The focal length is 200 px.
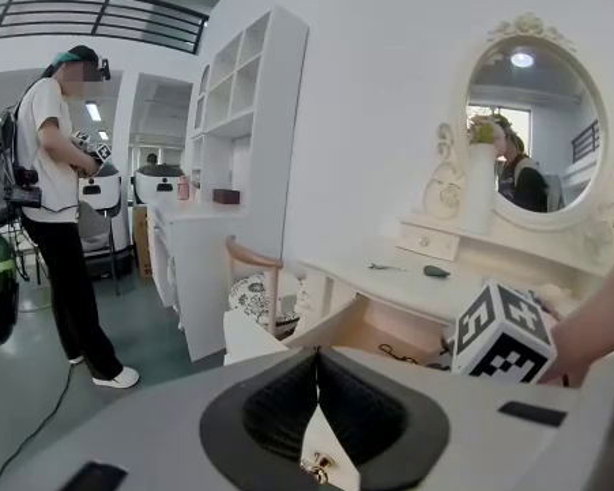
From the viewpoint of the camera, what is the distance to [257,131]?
888 millimetres

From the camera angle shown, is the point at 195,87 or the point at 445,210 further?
the point at 195,87

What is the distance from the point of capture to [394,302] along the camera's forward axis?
0.986 ft

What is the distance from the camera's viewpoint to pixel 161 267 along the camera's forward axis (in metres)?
1.249

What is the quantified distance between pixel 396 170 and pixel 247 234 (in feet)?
2.378

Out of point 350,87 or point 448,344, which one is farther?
point 350,87

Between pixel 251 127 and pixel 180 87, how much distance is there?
7.795ft

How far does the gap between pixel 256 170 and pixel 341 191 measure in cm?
41.2

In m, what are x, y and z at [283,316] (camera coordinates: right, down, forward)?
(-0.091, 0.272, 0.762)

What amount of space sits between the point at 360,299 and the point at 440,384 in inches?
13.21

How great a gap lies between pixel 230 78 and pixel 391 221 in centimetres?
124.6

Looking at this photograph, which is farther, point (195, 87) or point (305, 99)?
point (195, 87)

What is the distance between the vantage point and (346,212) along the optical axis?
34.11 inches

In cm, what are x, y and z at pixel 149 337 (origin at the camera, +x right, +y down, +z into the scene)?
(-98.3, 56.3, 103.1)

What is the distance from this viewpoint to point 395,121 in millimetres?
661

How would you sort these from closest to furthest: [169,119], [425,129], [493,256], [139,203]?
[493,256], [425,129], [139,203], [169,119]

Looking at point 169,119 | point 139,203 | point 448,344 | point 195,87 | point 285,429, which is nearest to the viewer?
point 285,429

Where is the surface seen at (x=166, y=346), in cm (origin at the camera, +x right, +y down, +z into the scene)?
(-82.2, 57.9, 99.5)

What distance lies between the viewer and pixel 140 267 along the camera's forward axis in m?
1.651

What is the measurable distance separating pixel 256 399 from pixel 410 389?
0.057 m

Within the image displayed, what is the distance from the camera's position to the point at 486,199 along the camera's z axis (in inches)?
16.47

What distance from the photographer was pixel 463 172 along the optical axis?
50.3cm

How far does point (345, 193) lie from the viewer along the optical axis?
86.2cm
